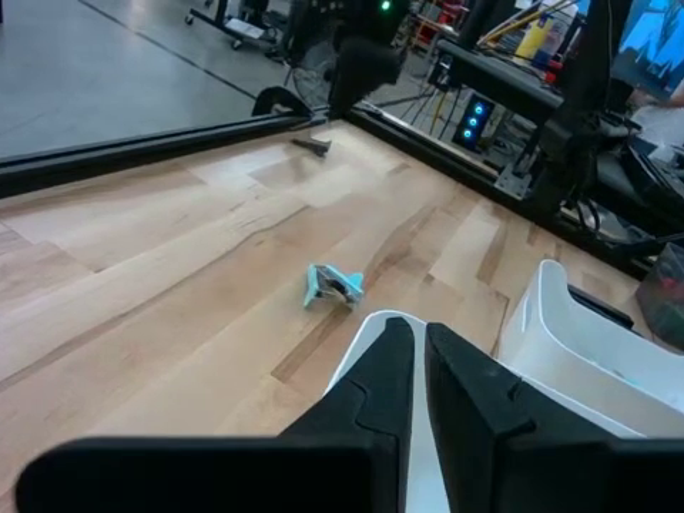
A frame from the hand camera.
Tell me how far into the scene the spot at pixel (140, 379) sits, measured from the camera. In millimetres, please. 258mm
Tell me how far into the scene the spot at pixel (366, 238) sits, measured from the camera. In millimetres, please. 453mm
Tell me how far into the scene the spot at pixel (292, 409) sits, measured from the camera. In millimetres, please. 273mm
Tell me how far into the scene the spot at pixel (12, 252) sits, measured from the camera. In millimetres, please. 299mm
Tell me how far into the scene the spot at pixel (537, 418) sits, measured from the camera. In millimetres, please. 60mm
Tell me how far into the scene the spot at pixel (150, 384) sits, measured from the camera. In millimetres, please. 258mm
